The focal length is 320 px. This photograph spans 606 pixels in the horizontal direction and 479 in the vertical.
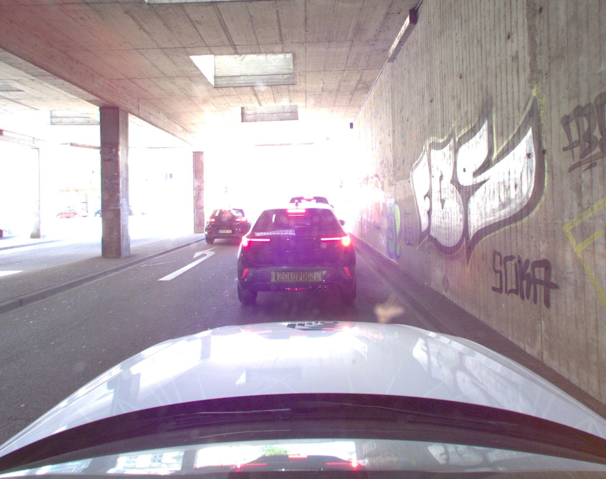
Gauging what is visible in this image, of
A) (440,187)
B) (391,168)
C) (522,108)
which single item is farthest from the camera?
(391,168)

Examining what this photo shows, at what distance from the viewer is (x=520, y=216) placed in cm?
299

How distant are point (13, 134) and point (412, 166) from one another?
17.5m

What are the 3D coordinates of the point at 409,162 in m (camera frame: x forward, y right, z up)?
(6.07, 2.13, 1.53)

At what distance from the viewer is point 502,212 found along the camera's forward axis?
129 inches

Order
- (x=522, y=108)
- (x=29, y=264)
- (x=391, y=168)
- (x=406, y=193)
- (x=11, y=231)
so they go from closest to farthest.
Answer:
(x=522, y=108)
(x=406, y=193)
(x=391, y=168)
(x=29, y=264)
(x=11, y=231)

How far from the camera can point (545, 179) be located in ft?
8.61

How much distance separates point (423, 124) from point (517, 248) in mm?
2928

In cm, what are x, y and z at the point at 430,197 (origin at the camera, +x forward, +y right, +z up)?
(513, 212, 71)

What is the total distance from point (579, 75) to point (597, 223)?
3.59 feet

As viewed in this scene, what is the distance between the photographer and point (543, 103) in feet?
8.35

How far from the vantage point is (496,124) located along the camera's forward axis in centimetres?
321

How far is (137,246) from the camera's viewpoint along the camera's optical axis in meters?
11.2

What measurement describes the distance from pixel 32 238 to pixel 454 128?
19.4m

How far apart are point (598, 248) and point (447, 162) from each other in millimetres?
2505

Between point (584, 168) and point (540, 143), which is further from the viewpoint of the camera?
point (540, 143)

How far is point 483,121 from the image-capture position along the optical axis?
3.43m

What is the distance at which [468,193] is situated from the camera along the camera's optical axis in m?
3.90

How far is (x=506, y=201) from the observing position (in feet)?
10.4

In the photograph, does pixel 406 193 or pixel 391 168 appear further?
pixel 391 168

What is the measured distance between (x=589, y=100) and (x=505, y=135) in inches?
39.0

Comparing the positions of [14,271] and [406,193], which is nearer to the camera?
[406,193]

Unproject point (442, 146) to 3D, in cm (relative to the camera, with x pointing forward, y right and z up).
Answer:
(457, 212, 140)
